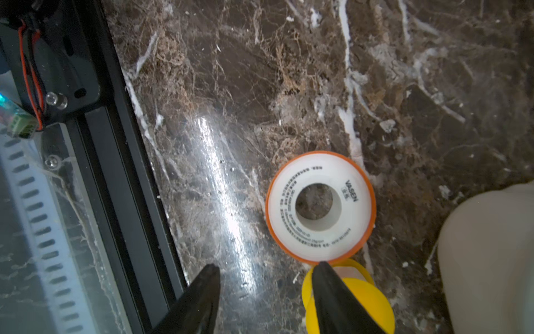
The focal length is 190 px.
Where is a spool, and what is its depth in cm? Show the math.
Location: (329, 239)
Endpoints: (266, 207), (375, 207)
Apparent size = 375 - 266 = 109 px
Physical size ~ 7.1 cm
Depth = focal length * physical size / apparent size = 190 * 7.1 / 109 = 12.4 cm
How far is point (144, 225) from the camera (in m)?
0.160
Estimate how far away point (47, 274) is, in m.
0.165
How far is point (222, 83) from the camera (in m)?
0.149
